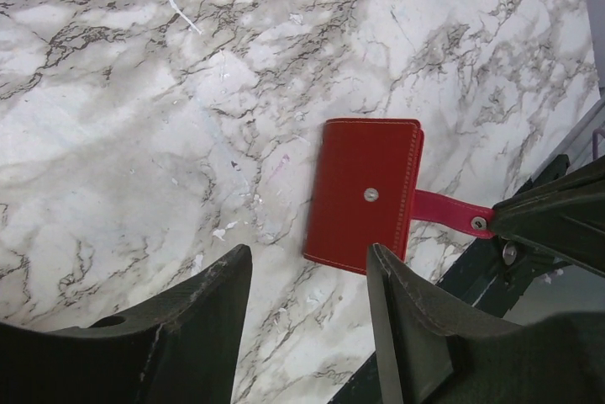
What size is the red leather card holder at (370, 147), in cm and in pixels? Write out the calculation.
Physical size ~ 10.3 cm
Opposite edges: (352, 270), (375, 119)
Size in pixels = sqrt((375 - 352)**2 + (270 - 119)**2) = 153 px
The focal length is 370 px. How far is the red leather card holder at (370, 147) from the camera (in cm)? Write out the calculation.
Depth = focal length * physical size / size in pixels = 370 * 10.3 / 153 = 24.9 cm
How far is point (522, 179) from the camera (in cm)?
45.8
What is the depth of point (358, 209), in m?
0.245
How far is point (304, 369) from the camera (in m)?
0.287
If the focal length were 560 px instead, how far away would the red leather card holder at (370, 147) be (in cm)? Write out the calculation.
Depth = focal length * physical size / size in pixels = 560 * 10.3 / 153 = 37.7 cm
